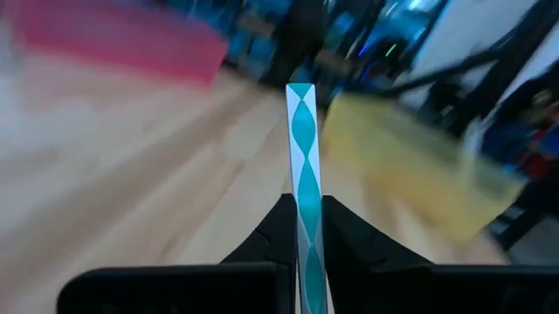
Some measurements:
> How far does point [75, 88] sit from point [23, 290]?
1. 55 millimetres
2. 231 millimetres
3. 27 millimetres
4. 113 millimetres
2
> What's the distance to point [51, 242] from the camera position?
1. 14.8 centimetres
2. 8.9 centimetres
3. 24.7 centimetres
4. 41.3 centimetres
1
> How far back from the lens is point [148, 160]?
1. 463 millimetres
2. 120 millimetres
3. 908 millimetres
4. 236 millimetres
4
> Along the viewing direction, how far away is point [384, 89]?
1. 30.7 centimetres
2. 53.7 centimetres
2
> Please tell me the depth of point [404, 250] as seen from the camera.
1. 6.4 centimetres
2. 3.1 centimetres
1
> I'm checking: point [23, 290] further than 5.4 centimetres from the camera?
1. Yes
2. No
1
